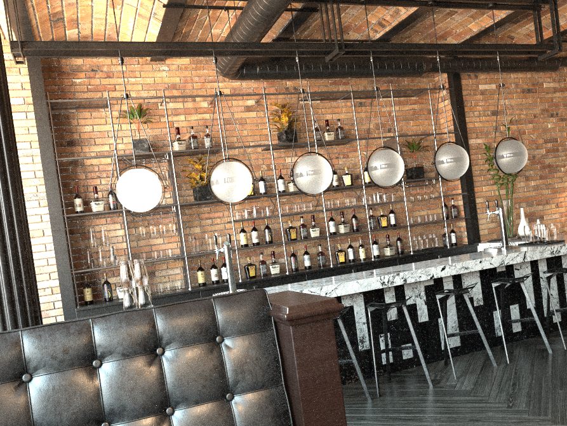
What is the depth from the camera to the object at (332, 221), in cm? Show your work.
Opposite edges: (331, 210), (333, 235)
Physical span across the line of sight ≈ 29.9 cm
Span in pixels = √((333 − 331)² + (235 − 210)²) = 25 px
Focal length ≈ 560 px
Depth = focal length × physical span / span in pixels = 560 × 29.9 / 25 = 669.8 cm
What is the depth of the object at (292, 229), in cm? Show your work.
Opposite edges: (290, 220), (291, 241)
Physical span across the line of sight ≈ 24.1 cm
Span in pixels = √((291 − 290)² + (241 − 220)²) = 21 px
Depth = focal length × physical span / span in pixels = 560 × 24.1 / 21 = 642.7 cm
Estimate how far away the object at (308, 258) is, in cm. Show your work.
Opposite edges: (305, 244), (308, 269)
Physical span across the line of sight ≈ 30.6 cm
Span in pixels = √((308 − 305)² + (269 − 244)²) = 25 px
Depth = focal length × physical span / span in pixels = 560 × 30.6 / 25 = 685.4 cm
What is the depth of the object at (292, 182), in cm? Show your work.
Opposite edges: (290, 168), (298, 191)
Physical span across the line of sight ≈ 28.8 cm
Span in pixels = √((298 − 290)² + (191 − 168)²) = 24 px
Depth = focal length × physical span / span in pixels = 560 × 28.8 / 24 = 672.0 cm
